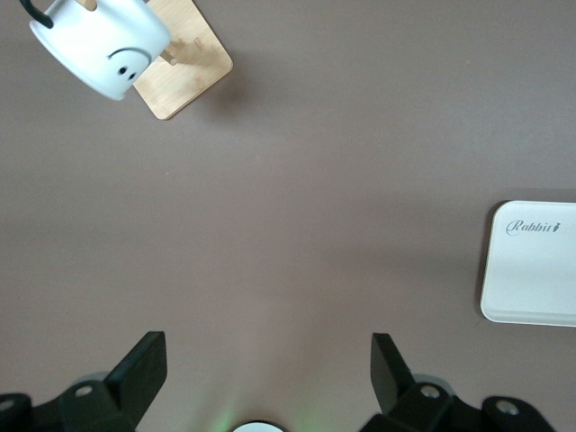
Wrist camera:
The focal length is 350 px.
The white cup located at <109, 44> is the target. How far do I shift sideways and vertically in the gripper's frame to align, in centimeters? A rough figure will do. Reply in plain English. Aligning the claw with the white cup located at <109, 44> in gripper coordinates takes 14 centimeters to the left and 20 centimeters up.
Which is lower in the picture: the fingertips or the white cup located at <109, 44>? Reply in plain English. In the picture, the fingertips appear lower than the white cup located at <109, 44>.
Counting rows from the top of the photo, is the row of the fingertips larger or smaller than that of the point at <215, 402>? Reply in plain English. The row number is smaller for the fingertips.
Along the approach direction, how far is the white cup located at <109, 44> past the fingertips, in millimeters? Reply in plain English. Only counting the approach direction, the white cup located at <109, 44> is forward of the fingertip plane by 148 millimeters.
